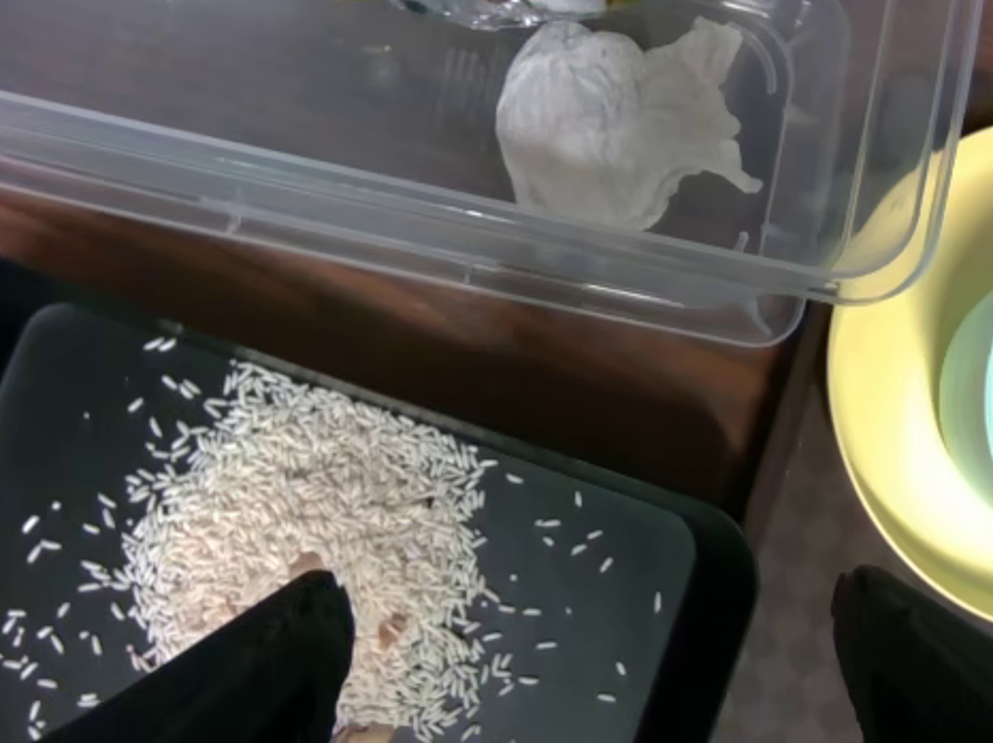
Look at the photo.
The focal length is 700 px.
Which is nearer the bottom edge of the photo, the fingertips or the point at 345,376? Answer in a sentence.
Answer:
The fingertips are closer to the bottom edge than the point at 345,376.
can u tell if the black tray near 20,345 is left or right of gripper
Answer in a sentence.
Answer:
The lateral correction needed for the black tray near 20,345 is to the left.
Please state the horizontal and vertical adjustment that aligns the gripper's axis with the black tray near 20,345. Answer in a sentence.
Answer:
Aligning the claw with the black tray near 20,345 in gripper coordinates takes 19.6 cm to the left and 2.7 cm down.
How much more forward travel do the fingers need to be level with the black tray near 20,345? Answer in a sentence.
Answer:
In the gripper's forward direction, the gap from the tips to the black tray near 20,345 measures 14.4 cm.
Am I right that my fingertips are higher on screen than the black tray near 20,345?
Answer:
No.
